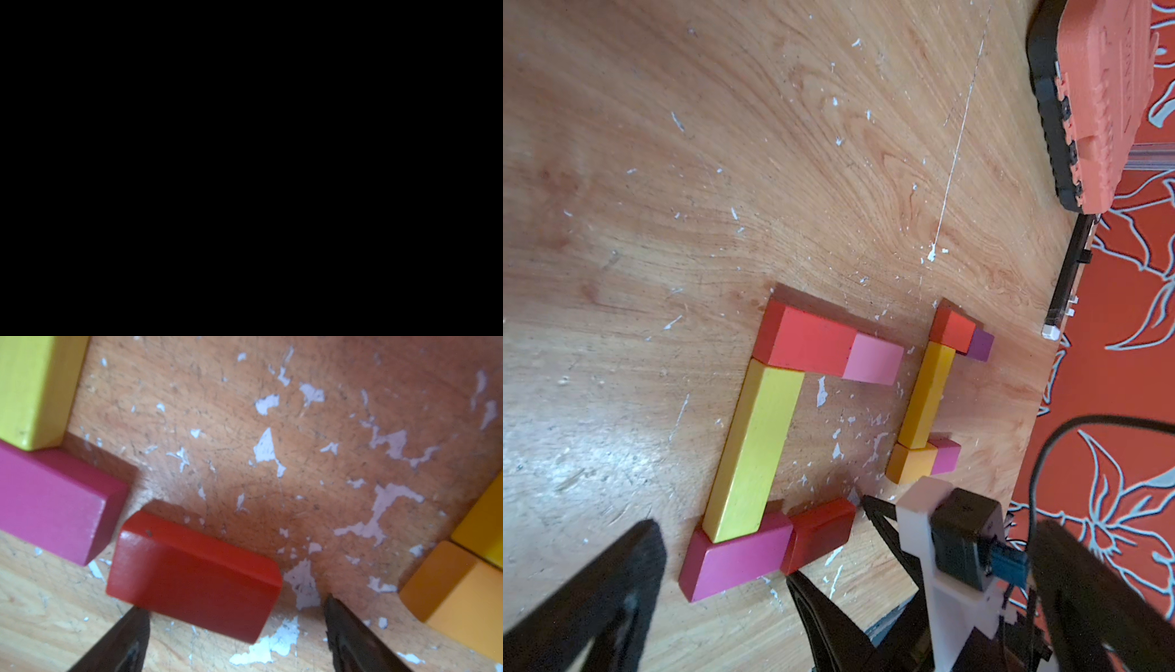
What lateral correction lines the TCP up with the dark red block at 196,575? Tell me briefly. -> That's 1.5 centimetres to the left.
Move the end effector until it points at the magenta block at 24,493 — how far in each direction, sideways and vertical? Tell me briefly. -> Shift it 7.0 centimetres to the left and 5.5 centimetres up.
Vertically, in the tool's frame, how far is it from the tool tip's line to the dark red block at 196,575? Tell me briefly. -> A correction of 2.7 centimetres up.
